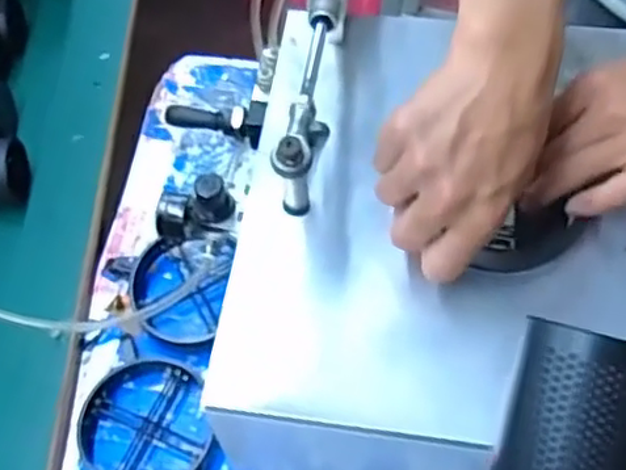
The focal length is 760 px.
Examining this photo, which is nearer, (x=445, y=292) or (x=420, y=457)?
(x=445, y=292)

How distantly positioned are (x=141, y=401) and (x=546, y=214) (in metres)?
0.323

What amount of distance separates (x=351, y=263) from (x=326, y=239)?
2.3 centimetres

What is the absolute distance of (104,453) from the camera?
0.552m

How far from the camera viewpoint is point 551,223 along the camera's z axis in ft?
1.451

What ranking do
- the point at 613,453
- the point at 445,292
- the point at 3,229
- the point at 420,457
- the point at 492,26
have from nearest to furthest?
the point at 613,453
the point at 492,26
the point at 445,292
the point at 420,457
the point at 3,229

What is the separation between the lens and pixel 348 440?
1.793ft

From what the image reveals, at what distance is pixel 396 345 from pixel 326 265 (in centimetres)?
6.1

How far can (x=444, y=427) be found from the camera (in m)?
0.432

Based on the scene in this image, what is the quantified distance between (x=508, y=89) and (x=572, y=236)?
0.109 metres

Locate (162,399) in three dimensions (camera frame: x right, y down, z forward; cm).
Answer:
(-11.4, 12.3, 57.2)

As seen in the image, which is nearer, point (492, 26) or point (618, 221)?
point (492, 26)

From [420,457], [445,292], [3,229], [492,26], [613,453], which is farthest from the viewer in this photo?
[3,229]

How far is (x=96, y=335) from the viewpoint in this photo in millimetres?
601

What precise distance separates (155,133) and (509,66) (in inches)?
16.15

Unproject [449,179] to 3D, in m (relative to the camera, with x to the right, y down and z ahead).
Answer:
(0.067, -0.028, 0.375)

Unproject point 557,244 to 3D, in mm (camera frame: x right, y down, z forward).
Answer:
(139, 5, 442)

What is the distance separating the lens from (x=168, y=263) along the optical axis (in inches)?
24.24

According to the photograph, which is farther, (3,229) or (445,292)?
(3,229)

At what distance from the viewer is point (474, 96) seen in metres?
0.380

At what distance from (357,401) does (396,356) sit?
33 millimetres

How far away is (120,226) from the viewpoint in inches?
25.93

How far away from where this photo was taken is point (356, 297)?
44.1cm
